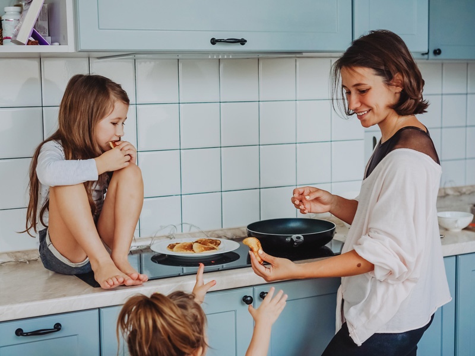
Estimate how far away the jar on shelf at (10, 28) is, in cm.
183.1
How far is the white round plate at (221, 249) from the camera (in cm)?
201.6
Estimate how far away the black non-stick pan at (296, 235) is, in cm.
205.9
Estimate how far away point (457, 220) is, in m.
2.285
